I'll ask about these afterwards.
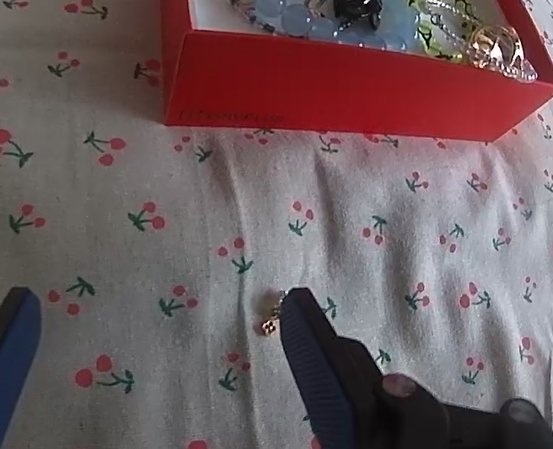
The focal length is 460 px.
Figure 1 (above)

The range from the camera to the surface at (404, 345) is 0.174 m.
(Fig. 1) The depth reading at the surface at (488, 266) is 0.196 m.
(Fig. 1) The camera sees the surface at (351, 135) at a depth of 0.195 m.
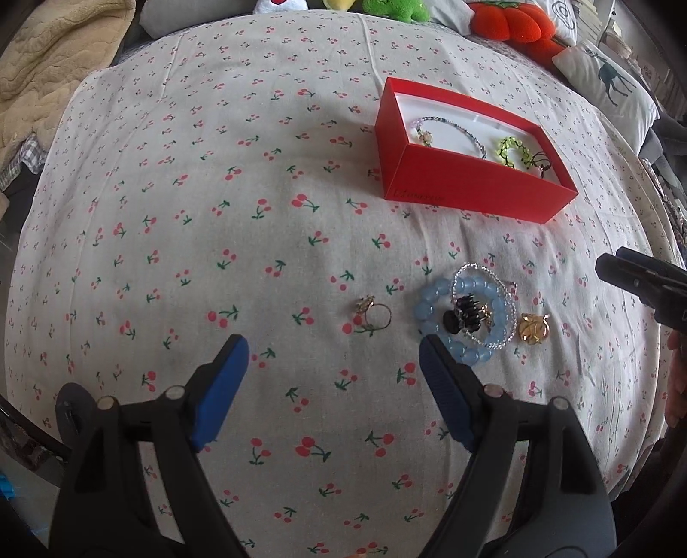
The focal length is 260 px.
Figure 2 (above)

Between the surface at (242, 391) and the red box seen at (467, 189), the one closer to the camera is the surface at (242, 391).
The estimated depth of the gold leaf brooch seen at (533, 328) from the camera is 0.152 m.
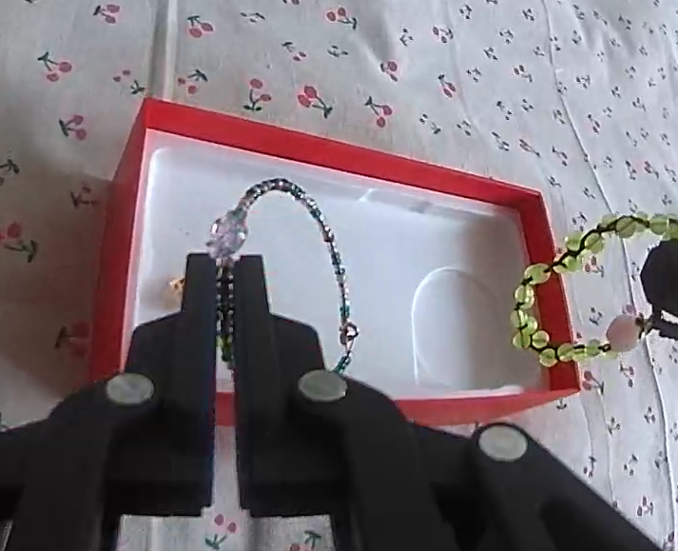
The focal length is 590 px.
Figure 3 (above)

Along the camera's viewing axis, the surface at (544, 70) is 0.405 m out.
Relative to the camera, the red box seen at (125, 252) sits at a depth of 0.154 m.
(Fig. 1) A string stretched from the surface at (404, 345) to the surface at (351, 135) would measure 0.090 m.
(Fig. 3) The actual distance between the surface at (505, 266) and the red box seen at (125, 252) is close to 0.162 m.
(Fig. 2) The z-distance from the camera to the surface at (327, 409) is 0.127 m.
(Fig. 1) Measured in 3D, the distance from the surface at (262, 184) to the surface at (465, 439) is 0.118 m.
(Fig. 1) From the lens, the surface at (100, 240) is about 0.142 m away.
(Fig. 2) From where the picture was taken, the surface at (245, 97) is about 0.222 m away.
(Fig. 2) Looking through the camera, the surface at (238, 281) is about 0.151 m away.
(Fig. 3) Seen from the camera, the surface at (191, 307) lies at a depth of 0.101 m.
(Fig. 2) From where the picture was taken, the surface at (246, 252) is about 0.158 m away.
